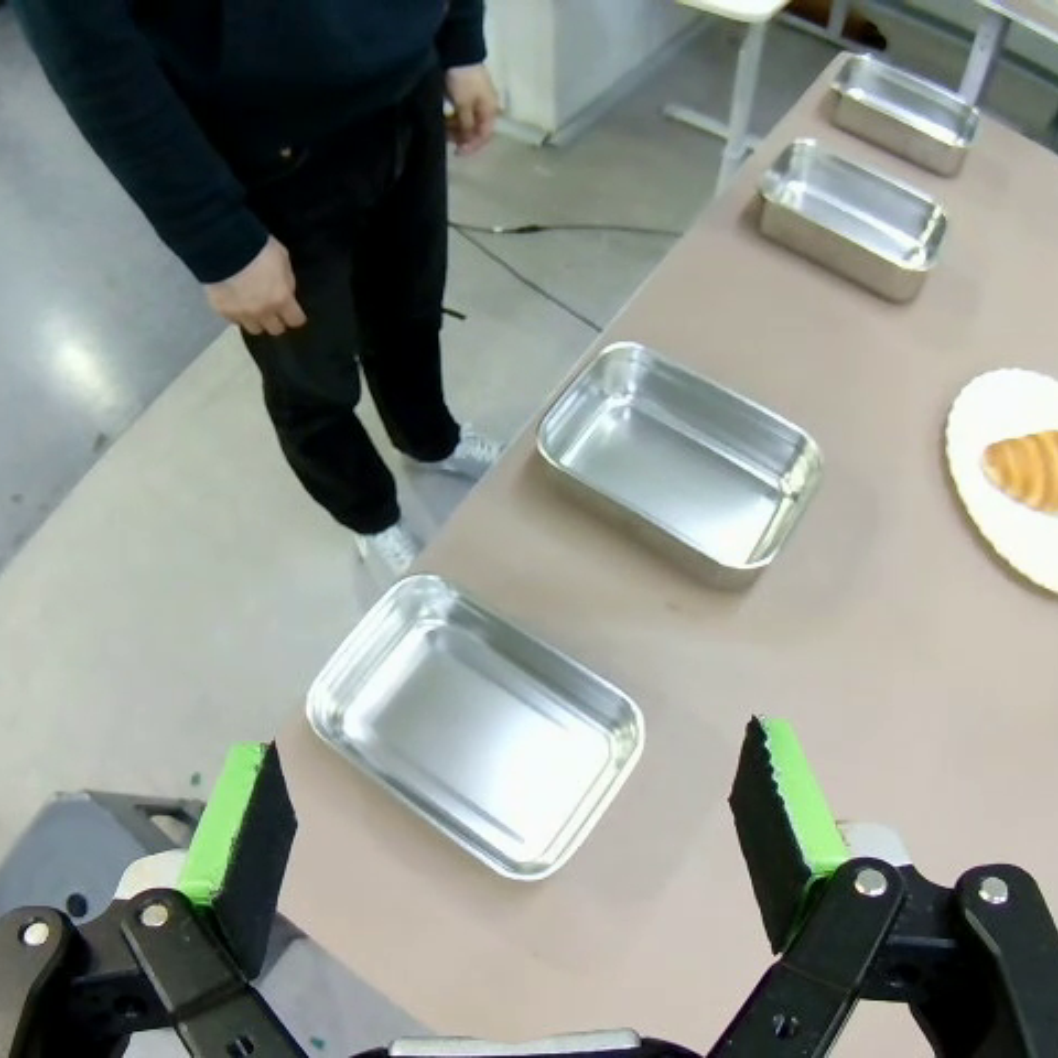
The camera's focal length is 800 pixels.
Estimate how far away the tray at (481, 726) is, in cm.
49.9
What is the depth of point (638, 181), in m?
2.020
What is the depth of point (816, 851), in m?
0.098
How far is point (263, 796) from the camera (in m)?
0.123
